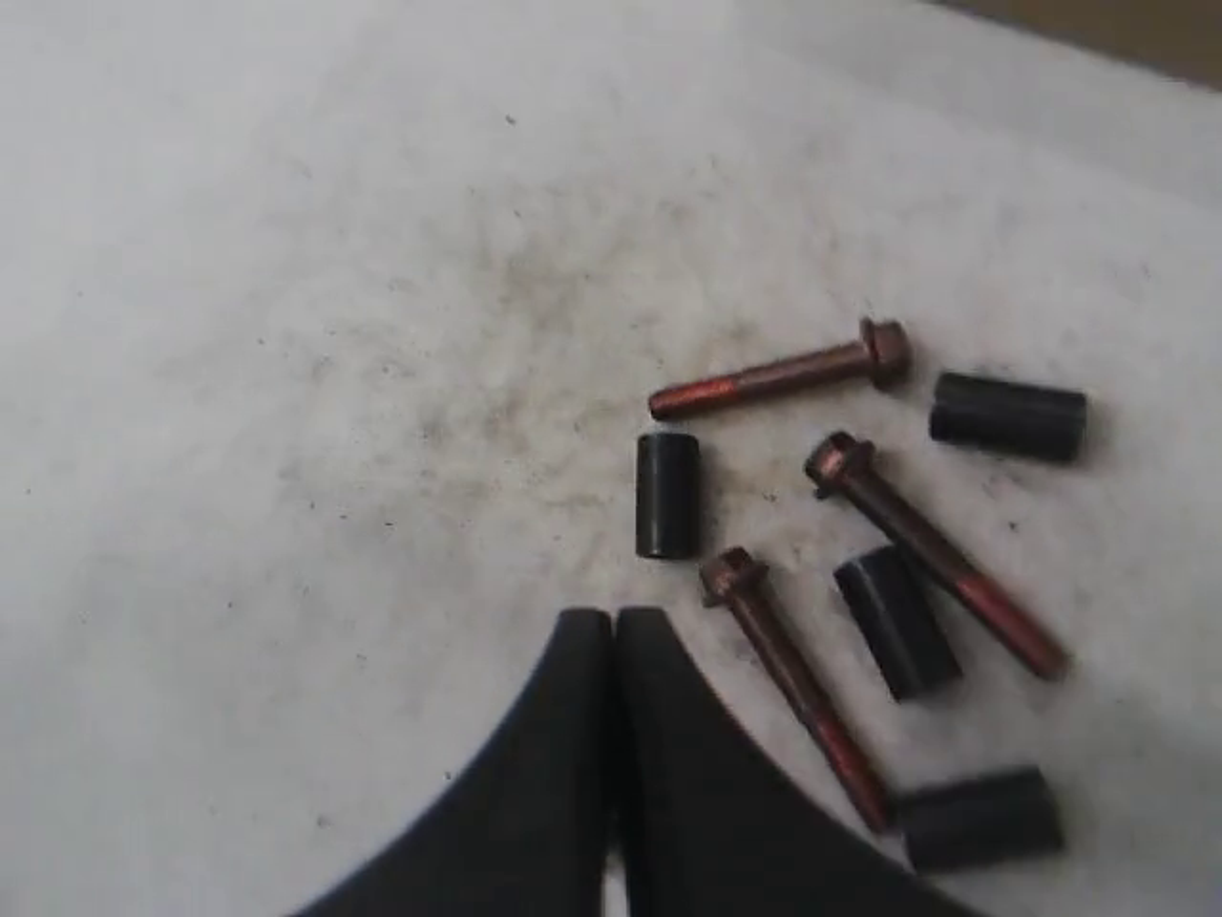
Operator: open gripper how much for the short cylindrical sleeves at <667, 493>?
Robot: ~0.018 metres
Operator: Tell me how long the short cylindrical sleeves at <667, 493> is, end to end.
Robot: ~0.035 metres
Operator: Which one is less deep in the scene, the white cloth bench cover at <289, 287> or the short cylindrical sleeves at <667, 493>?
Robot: The short cylindrical sleeves
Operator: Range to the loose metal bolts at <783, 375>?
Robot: ~0.255 metres
